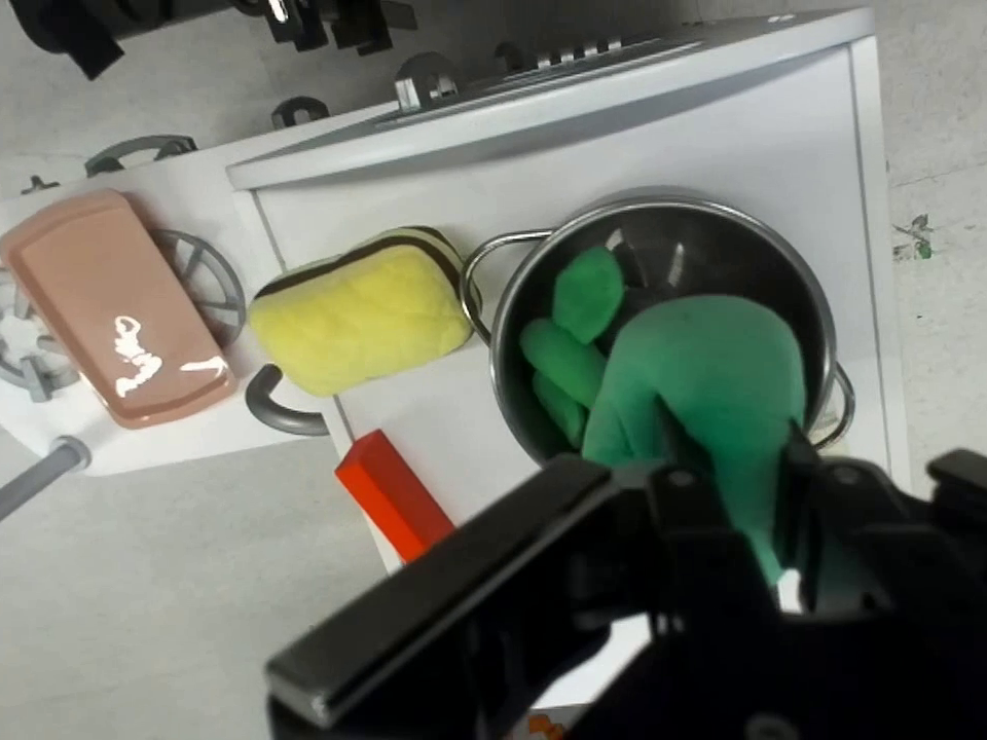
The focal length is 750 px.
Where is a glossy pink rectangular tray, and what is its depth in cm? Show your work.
Location: (106, 299)
Endpoints: (52, 204), (183, 419)
Apparent size = sqrt((183 - 52)^2 + (419 - 204)^2) = 252 px
Real size: about 22.8 cm
Distance from the camera = focal length * real size / apparent size = 750 * 22.8 / 252 = 67.9 cm
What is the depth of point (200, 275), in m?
0.724
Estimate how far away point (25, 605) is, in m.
1.513
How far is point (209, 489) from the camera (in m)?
1.375
